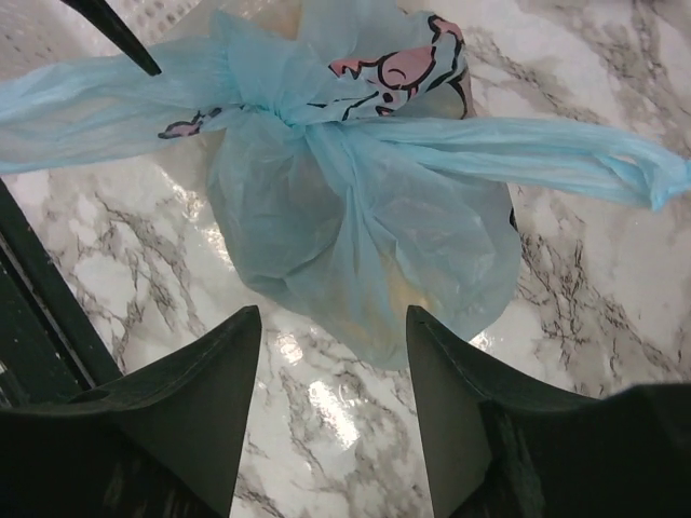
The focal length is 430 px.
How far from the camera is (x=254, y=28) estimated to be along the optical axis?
7.74 inches

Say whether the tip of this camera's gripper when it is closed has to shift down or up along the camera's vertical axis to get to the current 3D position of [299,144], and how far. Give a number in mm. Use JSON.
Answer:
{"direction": "up", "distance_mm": 77}

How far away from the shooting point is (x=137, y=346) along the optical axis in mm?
341

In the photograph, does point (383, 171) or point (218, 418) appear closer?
point (218, 418)

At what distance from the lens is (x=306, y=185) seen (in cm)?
21.4

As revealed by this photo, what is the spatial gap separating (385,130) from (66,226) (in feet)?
0.924

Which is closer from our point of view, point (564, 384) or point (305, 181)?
point (305, 181)

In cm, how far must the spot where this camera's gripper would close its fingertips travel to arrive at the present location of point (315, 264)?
9.2

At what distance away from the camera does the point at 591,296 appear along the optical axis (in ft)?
1.057

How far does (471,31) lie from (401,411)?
298mm

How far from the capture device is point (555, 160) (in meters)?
0.202

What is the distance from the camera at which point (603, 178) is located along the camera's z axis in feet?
0.644

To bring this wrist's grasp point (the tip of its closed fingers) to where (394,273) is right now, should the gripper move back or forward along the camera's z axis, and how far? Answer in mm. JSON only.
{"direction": "forward", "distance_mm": 81}

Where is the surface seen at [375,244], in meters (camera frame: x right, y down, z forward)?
(0.014, -0.009, 0.220)

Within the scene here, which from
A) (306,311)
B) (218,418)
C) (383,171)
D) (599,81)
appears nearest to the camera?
(218,418)

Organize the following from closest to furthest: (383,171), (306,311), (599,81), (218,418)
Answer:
(218,418) < (383,171) < (306,311) < (599,81)

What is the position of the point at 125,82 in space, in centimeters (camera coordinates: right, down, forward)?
(-10.2, -8.2, 19.1)

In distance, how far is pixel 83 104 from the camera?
0.195m

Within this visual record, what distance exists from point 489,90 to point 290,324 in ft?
0.777

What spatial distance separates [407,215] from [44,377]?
1.089 feet

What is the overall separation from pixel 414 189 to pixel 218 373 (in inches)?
5.64

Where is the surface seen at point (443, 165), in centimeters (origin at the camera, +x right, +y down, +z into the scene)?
(4.8, -4.8, 21.3)

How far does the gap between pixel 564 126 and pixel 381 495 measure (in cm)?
29.5

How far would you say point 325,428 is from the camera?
0.335 metres

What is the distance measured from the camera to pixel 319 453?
1.103 feet

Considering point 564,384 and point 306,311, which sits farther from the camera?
point 564,384

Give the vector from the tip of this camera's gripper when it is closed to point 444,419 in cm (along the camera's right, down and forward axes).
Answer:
(2.7, 1.5, -5.6)
